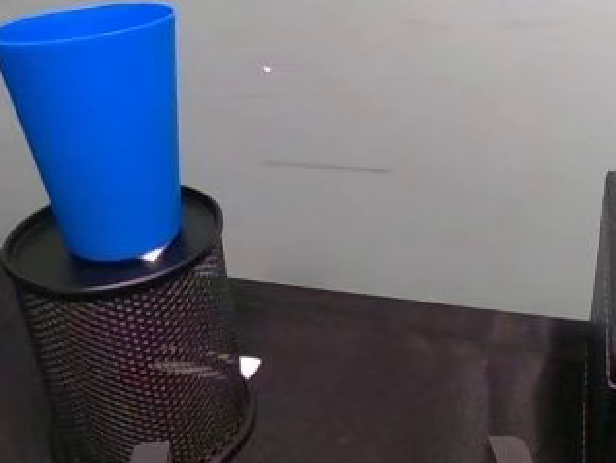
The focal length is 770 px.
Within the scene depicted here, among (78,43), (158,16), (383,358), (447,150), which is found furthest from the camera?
(447,150)

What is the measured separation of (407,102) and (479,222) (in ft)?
0.409

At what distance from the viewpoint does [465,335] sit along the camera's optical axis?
14.84 inches

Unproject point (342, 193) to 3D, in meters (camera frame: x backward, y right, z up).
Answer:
(-0.708, 0.032, 0.035)

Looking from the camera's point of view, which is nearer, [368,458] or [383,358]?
[368,458]

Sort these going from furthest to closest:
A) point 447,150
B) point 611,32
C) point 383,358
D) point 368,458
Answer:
point 447,150 > point 611,32 > point 383,358 > point 368,458

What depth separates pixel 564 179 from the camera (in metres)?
0.631

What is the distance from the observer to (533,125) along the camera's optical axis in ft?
2.029

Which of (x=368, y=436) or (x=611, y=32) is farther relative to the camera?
(x=611, y=32)

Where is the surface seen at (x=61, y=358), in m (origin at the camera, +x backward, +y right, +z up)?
(-0.274, -0.089, -0.046)

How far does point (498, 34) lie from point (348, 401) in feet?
1.187

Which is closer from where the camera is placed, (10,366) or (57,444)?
(57,444)

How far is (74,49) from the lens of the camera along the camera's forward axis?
0.229 m

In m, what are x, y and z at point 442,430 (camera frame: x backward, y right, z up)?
(-0.321, 0.055, -0.083)

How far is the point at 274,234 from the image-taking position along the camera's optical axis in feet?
2.483

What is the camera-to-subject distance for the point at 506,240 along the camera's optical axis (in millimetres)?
676

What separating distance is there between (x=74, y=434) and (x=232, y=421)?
64mm

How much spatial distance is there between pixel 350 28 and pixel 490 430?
1.315 ft

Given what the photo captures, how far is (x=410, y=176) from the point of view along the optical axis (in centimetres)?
67.6

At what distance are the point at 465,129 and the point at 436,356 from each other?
1.037 ft

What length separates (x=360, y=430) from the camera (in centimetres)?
32.5

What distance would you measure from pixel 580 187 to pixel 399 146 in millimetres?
151

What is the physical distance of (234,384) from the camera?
318 millimetres
